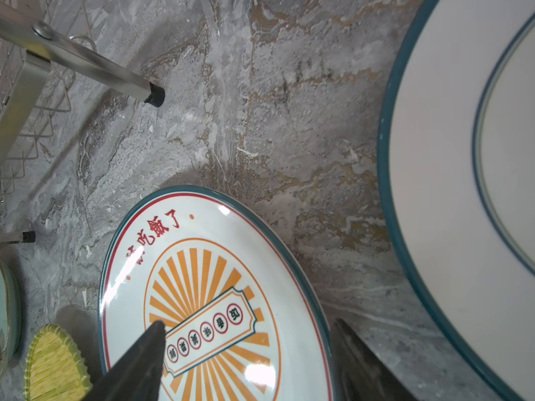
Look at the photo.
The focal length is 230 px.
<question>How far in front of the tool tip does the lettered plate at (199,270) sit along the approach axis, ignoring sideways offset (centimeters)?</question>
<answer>5.8</answer>
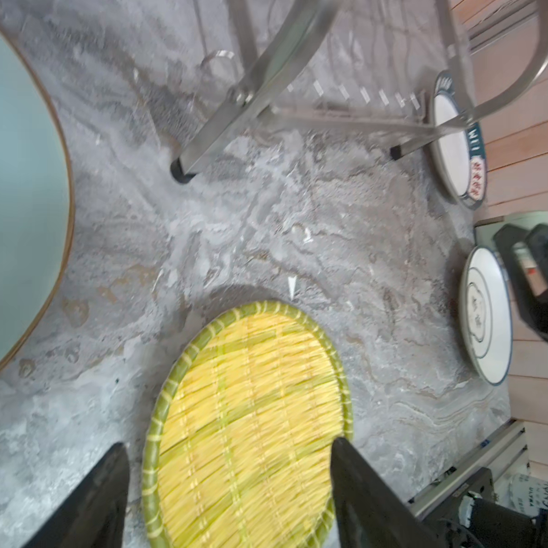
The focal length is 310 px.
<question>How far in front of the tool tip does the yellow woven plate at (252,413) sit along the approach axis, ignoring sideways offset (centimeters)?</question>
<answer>9.6</answer>
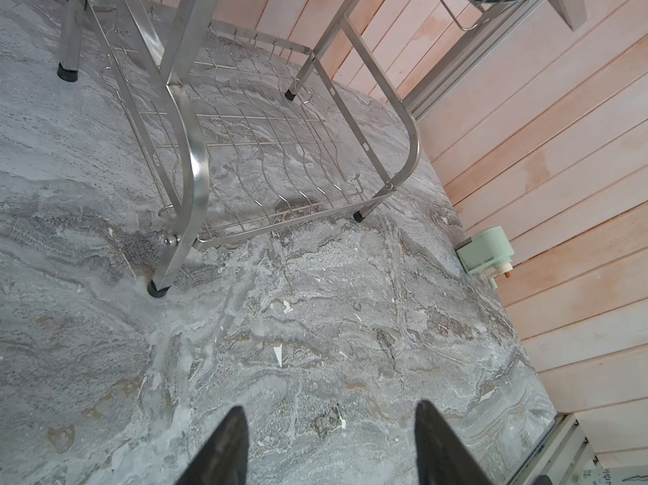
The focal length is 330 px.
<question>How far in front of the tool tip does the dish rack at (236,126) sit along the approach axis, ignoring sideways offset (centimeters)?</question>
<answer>40.8</answer>
